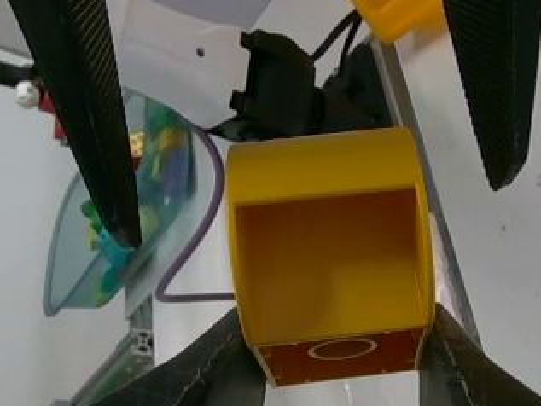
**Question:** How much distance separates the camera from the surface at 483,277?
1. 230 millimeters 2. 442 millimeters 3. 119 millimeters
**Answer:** 2

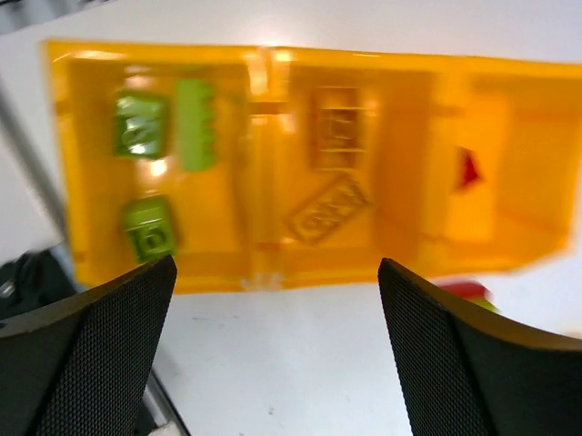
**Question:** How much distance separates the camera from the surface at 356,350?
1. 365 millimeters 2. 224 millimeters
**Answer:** 1

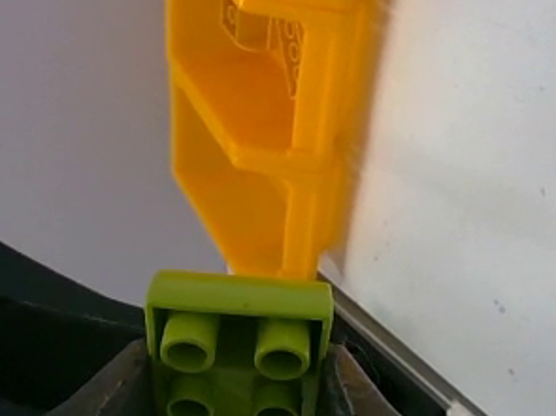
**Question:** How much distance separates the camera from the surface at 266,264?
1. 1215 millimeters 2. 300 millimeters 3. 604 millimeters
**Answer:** 3

